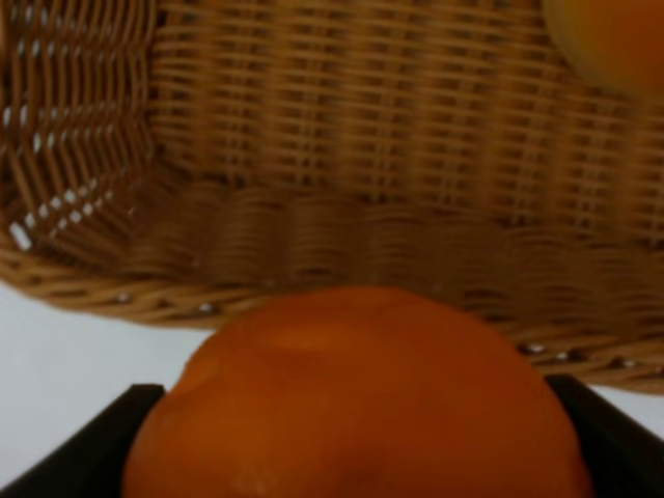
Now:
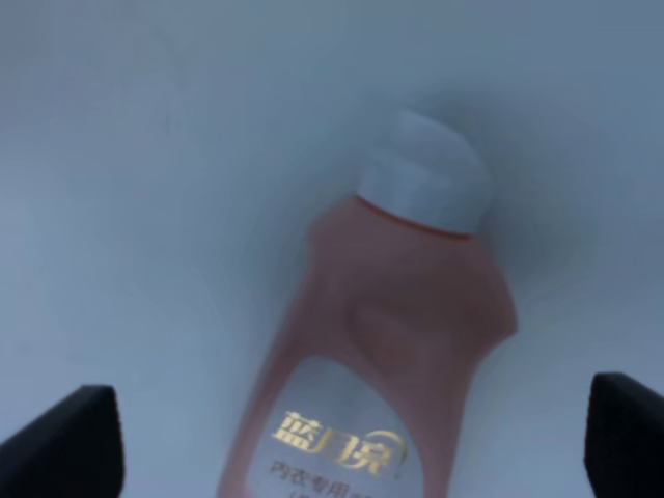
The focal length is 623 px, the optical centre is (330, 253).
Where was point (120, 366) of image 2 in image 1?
out of view
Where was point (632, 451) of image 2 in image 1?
on the gripper
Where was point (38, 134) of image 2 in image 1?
out of view
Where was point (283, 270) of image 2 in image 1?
out of view
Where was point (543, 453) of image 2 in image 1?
out of view
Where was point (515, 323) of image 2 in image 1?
out of view
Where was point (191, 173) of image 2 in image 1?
out of view
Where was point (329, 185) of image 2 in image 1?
out of view
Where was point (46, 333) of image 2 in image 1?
out of view
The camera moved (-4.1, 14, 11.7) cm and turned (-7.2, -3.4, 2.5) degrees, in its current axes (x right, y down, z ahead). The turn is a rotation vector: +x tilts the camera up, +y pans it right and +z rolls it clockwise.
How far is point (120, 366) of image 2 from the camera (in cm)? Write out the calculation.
Match in image 1: out of view, so can't triangulate
Depth ≈ 17.5 cm
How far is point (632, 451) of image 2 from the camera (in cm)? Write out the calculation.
Match in image 1: it moves with the camera, so can't triangulate
Depth ≈ 10.1 cm
